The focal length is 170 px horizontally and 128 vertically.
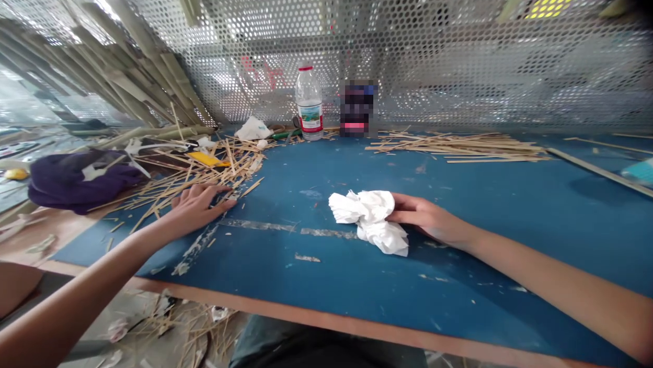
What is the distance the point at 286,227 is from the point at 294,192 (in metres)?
0.098

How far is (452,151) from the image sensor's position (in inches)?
17.66

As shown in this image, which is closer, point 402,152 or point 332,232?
point 332,232

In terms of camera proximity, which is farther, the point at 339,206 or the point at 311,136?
the point at 311,136

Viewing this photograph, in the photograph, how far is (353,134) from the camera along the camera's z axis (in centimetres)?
49.6

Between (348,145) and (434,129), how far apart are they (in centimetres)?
27.8

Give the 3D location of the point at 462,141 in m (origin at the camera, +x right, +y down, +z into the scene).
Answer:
(0.336, -0.139, 0.455)

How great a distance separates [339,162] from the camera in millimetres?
417

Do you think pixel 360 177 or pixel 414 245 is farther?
pixel 360 177

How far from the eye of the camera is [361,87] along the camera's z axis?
0.495 metres

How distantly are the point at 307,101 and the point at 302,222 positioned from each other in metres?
0.409

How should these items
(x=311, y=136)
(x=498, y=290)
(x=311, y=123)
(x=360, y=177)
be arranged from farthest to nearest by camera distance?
1. (x=311, y=136)
2. (x=311, y=123)
3. (x=360, y=177)
4. (x=498, y=290)

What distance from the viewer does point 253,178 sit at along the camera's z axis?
14.70 inches

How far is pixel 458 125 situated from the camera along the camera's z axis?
0.547 meters

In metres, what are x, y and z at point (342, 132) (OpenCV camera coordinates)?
(0.044, -0.198, 0.495)

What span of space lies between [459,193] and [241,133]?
598 mm

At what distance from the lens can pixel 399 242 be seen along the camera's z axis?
23.2cm

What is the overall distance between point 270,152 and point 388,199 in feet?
1.168

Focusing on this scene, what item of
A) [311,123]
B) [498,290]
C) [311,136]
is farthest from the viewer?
[311,136]

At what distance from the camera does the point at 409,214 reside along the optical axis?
0.755 feet

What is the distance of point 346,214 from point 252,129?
469mm

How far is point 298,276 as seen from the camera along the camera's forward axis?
218 millimetres

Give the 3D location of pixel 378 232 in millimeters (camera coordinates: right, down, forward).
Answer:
(70, 88, 233)
